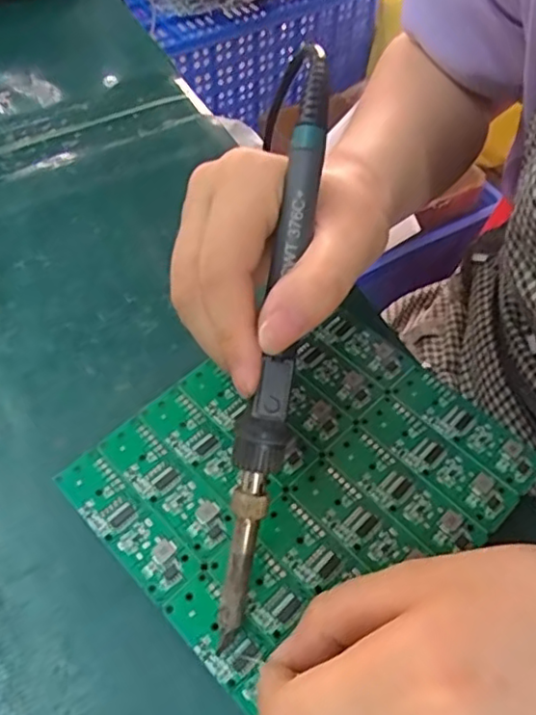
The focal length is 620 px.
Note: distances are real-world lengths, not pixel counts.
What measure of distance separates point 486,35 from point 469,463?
0.724 ft

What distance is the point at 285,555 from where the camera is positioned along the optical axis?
0.24 metres

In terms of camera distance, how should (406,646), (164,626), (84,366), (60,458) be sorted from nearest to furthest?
(406,646)
(164,626)
(60,458)
(84,366)

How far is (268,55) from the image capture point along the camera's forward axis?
115.1 centimetres

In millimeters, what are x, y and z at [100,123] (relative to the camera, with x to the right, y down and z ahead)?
(-107, -150, 394)

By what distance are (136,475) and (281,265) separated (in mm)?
107

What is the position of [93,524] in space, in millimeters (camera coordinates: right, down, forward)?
(-67, 65, 241)

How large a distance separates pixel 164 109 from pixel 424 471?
291 millimetres

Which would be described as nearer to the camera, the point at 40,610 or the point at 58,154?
the point at 40,610

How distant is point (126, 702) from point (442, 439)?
156mm

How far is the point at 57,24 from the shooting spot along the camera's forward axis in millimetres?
453

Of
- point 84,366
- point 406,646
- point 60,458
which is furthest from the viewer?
point 84,366

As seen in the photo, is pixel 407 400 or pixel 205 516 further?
pixel 407 400

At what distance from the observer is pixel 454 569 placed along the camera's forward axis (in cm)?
18.8

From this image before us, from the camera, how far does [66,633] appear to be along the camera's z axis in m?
0.23

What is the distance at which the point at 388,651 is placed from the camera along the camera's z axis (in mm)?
156

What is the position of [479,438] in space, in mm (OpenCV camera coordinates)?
(90, 35, 263)

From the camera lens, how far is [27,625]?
23.1 cm

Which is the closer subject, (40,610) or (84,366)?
(40,610)

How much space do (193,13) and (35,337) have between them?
0.96 m

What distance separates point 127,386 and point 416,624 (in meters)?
0.17

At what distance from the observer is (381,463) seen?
25.7 centimetres

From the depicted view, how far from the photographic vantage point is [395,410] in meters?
0.27
